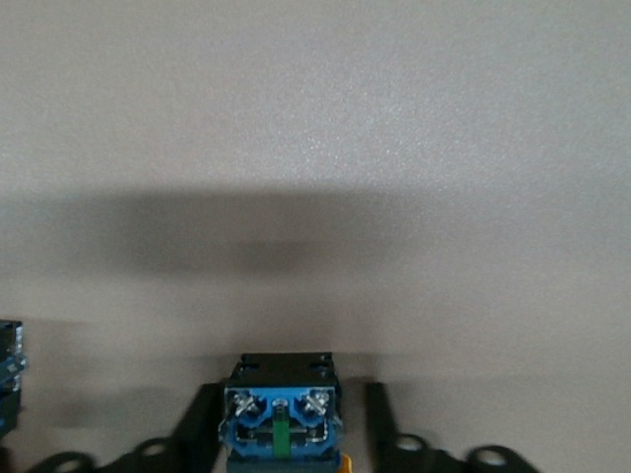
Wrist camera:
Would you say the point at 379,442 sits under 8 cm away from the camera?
no
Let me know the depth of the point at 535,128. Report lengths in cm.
~15.3 cm
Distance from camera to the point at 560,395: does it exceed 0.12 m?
yes
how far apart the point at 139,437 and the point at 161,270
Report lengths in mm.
~64 mm
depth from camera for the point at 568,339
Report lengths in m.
~0.161 m
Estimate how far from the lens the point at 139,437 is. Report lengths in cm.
~16.4 cm
